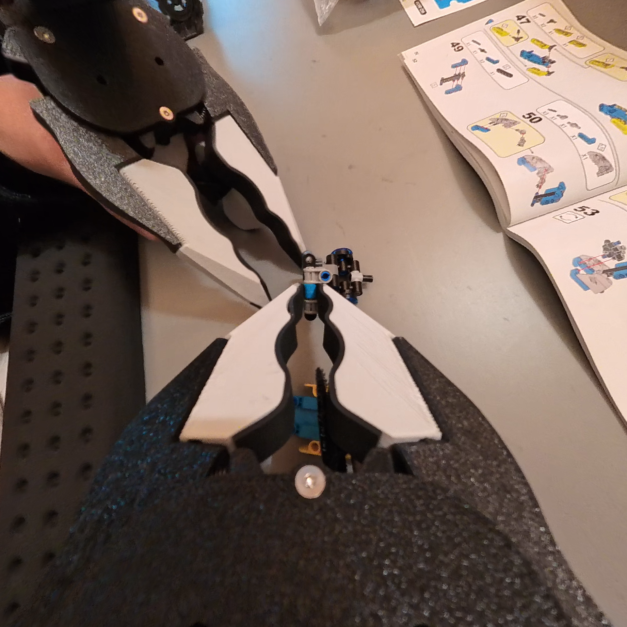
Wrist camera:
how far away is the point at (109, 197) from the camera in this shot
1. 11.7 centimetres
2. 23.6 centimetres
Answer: 1
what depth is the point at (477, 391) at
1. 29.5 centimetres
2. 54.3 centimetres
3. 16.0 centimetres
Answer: 3
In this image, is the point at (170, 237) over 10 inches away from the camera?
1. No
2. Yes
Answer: 1
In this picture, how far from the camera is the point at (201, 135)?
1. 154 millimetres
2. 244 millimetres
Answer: 1
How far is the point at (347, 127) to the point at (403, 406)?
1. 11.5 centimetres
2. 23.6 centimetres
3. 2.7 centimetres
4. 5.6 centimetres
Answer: 2
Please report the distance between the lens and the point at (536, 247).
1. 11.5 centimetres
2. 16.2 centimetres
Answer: 2
